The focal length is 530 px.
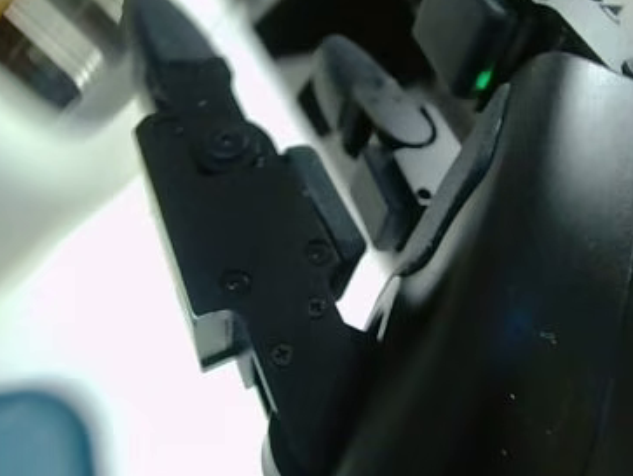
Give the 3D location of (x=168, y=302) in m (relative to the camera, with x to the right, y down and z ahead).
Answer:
(-0.099, 0.042, 0.378)

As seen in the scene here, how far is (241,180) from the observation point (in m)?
0.08

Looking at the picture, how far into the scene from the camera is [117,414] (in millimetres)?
324

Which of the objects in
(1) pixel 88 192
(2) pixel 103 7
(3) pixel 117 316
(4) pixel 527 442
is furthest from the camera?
(3) pixel 117 316

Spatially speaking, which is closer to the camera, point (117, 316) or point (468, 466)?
point (468, 466)

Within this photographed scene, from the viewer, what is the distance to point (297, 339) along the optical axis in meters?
0.07

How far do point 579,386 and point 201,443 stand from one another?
0.34m

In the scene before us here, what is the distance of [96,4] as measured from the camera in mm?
200

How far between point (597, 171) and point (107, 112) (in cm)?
15.8

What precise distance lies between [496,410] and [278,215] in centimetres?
4.0

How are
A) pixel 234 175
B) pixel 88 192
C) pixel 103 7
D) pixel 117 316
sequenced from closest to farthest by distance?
pixel 234 175, pixel 88 192, pixel 103 7, pixel 117 316

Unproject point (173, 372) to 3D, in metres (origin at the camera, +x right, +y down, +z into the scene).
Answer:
(-0.090, 0.085, 0.362)

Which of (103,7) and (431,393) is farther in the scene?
(103,7)

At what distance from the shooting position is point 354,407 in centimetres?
6.8

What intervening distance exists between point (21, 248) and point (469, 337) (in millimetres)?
165

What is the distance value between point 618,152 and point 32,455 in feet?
0.98

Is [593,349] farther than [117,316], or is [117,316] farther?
[117,316]

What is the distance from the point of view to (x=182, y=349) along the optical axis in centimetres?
37.3

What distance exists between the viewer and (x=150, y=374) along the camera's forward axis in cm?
34.9

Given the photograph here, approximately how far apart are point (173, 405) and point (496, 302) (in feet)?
1.09

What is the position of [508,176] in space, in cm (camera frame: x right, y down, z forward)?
(2.3, -0.7, 6.2)

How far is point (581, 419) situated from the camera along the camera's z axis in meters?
0.05

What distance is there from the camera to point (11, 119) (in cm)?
15.0
